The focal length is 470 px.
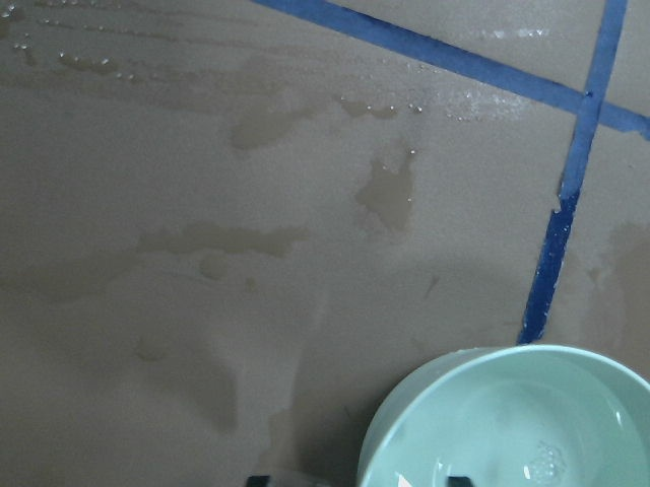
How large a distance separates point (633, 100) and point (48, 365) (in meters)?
0.26

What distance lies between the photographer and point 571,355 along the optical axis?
0.15 m

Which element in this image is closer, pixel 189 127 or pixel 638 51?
pixel 189 127

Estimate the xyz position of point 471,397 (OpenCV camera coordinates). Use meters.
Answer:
(0.058, 0.059, 0.186)

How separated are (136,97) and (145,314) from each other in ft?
0.27

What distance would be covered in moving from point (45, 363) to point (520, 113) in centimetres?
20.9

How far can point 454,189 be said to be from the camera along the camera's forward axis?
0.19m

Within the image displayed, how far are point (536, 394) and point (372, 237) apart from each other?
0.09 m

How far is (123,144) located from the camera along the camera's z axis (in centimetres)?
17.5

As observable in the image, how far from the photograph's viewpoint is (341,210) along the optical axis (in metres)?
0.19

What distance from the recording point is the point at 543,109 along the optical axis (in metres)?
0.20

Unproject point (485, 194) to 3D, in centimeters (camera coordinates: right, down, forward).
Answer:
(6.6, -2.1, 19.4)

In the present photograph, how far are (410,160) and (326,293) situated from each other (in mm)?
63

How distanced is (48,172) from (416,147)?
0.14m

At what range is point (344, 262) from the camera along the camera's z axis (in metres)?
0.19

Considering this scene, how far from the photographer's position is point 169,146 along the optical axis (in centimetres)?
17.8

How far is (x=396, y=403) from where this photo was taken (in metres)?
0.17

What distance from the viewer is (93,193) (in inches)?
6.86

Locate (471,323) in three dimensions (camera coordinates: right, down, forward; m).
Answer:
(0.060, 0.032, 0.193)
